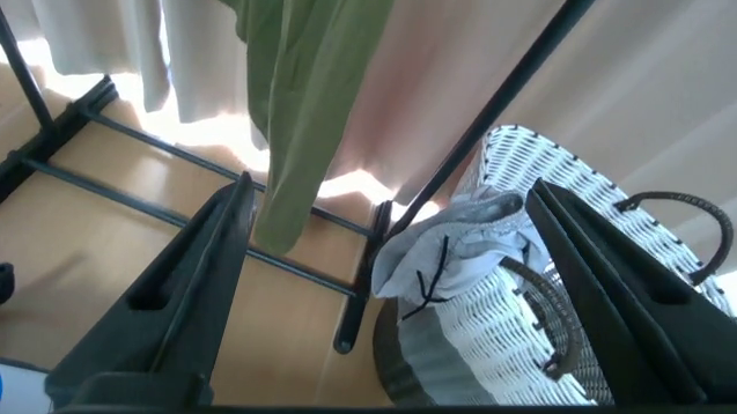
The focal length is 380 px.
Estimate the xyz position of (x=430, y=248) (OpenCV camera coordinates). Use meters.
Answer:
(0.078, 0.051, 0.466)

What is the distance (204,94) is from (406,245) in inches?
25.49

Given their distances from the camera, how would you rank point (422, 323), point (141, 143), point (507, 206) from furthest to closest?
point (141, 143) → point (422, 323) → point (507, 206)

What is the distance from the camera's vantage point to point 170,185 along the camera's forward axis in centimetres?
78.1

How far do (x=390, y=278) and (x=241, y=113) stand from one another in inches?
24.07

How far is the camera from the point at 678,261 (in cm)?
56.5

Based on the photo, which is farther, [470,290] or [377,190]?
[377,190]

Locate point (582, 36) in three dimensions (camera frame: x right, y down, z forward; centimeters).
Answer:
(36.8, -29.3, 63.4)

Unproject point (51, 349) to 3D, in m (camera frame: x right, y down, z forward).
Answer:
(-0.516, 0.233, 0.595)

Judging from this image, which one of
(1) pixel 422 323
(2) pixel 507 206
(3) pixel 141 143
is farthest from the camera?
(3) pixel 141 143

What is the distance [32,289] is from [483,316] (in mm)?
733

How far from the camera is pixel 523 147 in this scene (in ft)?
2.159

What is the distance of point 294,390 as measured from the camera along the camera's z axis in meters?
0.668

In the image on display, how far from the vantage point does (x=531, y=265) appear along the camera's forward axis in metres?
0.422

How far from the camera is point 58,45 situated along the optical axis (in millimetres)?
788

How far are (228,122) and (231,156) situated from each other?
9.6cm

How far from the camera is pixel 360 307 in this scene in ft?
2.530

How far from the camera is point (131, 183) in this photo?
758 mm

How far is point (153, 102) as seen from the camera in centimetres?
84.8

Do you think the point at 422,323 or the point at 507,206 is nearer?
the point at 507,206

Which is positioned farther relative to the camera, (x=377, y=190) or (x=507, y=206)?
(x=377, y=190)

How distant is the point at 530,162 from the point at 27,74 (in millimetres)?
1035

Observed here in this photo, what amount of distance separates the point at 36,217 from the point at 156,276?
0.796 metres
